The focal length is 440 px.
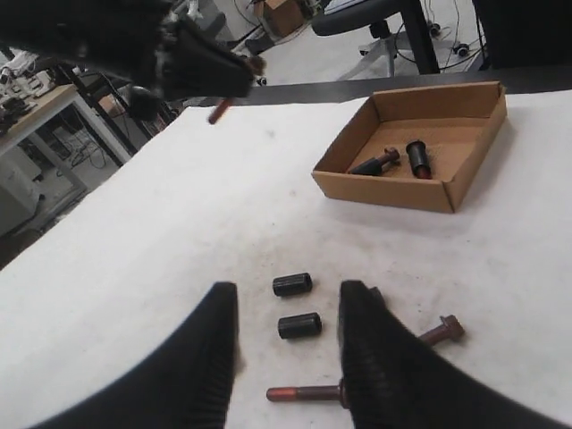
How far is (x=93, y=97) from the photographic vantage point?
6.495 ft

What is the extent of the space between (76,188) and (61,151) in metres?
0.673

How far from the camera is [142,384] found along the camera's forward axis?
2.78 inches

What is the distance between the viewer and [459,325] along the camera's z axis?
1.016 ft

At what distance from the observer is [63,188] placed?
305.5cm

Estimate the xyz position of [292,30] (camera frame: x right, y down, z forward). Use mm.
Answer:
(40, -1230, 3306)

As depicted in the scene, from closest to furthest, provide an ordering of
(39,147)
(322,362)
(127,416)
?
(127,416), (322,362), (39,147)

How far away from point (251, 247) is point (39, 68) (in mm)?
1798

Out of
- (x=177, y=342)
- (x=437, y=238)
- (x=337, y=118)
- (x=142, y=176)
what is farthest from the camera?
(x=142, y=176)

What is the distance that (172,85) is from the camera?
34.5 centimetres

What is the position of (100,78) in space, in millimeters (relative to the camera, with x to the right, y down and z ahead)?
(-870, -540, 2052)

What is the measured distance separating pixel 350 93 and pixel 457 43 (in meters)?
1.648

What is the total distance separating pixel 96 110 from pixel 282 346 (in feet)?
6.109

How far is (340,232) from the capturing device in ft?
1.473

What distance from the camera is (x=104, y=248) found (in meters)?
0.639

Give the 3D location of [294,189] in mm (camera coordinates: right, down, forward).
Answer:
(9, -7, 542)

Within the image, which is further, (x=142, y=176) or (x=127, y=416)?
(x=142, y=176)

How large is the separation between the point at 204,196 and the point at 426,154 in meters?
0.313

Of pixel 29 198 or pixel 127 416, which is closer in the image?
pixel 127 416

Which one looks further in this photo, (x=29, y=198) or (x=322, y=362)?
(x=29, y=198)

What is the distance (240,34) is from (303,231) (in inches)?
136.17

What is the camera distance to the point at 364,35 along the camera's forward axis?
8.744 feet

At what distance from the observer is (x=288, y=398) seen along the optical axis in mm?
333
